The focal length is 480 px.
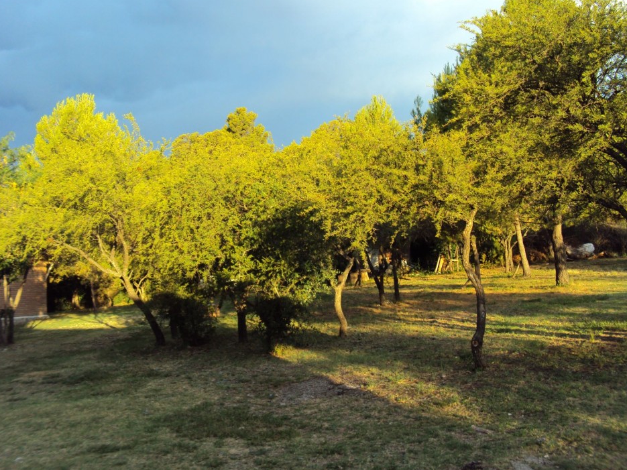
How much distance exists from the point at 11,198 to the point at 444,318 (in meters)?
15.0

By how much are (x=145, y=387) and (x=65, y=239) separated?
5878 millimetres

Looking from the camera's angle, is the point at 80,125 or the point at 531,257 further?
the point at 531,257

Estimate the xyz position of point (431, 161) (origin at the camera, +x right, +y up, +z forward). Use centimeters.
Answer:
(249, 154, 1019)

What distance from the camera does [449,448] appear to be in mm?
6155

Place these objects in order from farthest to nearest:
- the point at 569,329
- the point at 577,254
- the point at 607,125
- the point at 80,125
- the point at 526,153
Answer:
the point at 577,254
the point at 80,125
the point at 569,329
the point at 526,153
the point at 607,125

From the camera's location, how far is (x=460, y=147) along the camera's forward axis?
409 inches

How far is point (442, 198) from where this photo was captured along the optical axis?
9882 millimetres

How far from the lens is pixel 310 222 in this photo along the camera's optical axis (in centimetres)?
1386

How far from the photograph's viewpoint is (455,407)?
793 cm

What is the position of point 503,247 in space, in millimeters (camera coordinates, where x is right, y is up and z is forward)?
(13677, -863, 34755)

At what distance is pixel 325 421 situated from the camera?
7866 millimetres

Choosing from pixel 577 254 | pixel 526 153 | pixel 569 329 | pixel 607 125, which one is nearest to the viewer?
pixel 607 125

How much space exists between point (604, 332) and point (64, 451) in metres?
12.4

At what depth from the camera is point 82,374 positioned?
506 inches

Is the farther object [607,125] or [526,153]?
[526,153]

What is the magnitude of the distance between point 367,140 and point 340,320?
6.47 m

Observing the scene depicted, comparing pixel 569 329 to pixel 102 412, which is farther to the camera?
pixel 569 329

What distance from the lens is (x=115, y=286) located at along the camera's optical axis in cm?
2753

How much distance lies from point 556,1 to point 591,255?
32501mm

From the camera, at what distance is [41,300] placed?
2878cm

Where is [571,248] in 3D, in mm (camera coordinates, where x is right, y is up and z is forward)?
(20291, -1053, 38146)

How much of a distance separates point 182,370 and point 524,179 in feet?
31.6
